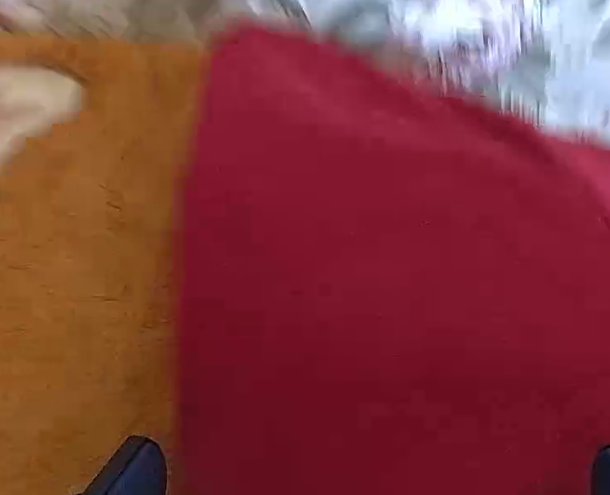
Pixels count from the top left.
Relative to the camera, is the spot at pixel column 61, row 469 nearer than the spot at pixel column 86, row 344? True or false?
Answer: True.
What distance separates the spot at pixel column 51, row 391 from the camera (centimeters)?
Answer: 14.3 centimeters.
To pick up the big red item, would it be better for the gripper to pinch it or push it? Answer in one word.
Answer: Pinch
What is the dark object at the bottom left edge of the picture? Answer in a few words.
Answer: Probably a gripper fingertip
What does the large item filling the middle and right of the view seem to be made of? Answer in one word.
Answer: Fabric
